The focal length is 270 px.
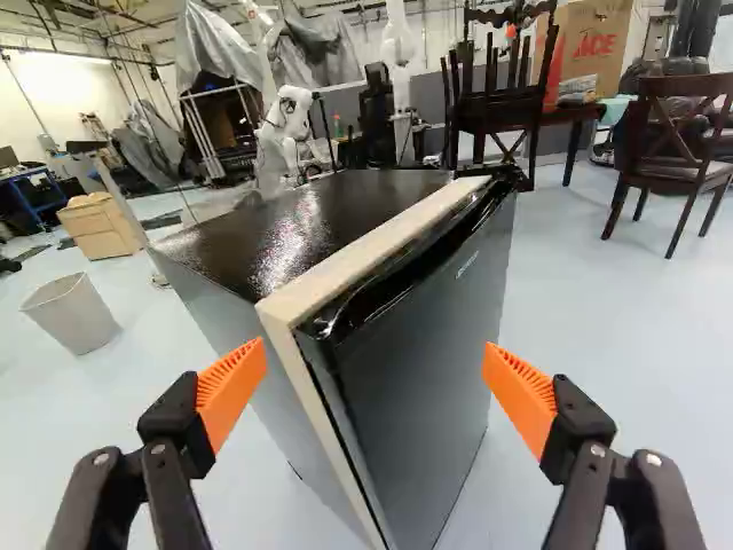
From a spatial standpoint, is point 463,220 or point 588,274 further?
point 588,274

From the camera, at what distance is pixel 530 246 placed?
6.082 feet

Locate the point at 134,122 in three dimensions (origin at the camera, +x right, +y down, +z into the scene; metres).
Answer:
(-5.475, -3.675, 6.004)

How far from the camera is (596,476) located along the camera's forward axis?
0.09m

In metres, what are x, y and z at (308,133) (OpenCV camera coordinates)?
(-0.646, -1.418, 2.547)

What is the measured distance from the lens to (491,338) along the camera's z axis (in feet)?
1.97

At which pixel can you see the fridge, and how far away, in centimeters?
(431, 332), 32.1 centimeters

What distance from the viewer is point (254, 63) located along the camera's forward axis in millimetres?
3904

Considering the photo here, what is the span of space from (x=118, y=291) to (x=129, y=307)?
1.377ft

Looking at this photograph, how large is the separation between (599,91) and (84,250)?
485.7 cm

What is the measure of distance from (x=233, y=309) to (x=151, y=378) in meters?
1.44

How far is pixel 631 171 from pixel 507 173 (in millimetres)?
1790

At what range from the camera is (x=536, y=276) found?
5.107 feet

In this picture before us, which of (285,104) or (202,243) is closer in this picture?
(202,243)

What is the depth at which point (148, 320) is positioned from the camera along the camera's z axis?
5.672 ft

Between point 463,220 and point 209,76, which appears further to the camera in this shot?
point 209,76

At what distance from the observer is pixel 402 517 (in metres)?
0.42

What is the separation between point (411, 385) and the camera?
0.32m
